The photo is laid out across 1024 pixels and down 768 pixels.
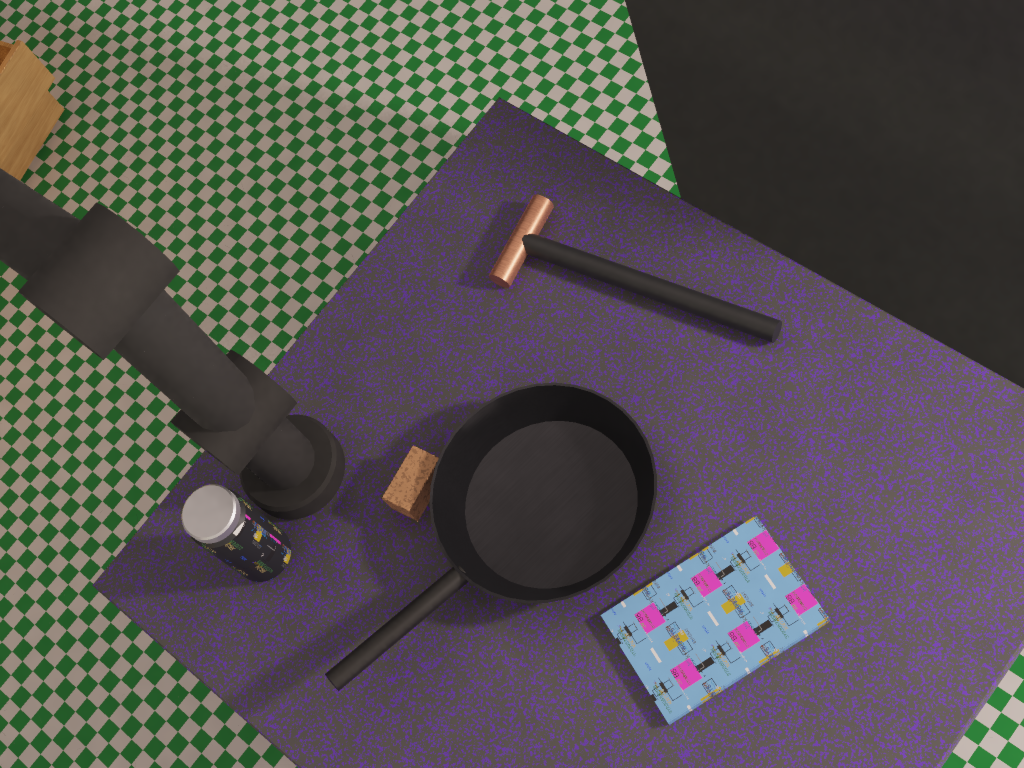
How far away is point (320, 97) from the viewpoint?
8.857 feet

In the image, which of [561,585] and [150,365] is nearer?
[150,365]

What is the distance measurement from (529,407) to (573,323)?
0.118 metres

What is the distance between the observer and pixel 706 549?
1.503 meters

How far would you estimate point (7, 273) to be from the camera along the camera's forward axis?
271.5 centimetres

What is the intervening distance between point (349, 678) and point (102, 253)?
0.528m

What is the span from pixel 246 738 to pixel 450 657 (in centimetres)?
82.2

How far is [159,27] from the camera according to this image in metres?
2.865

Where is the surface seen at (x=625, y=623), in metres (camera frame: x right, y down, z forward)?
(0.113, 0.239, 1.493)

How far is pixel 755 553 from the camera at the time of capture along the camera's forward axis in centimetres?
148.9

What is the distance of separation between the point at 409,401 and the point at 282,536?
0.205 m

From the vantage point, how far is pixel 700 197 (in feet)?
7.633

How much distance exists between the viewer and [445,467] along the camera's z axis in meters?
1.582

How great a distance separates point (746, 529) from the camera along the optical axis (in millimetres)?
1501

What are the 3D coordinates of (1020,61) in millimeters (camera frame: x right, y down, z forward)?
(503, -319, 1479)

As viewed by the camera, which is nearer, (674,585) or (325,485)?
(674,585)

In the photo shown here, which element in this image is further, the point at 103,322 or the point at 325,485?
the point at 325,485
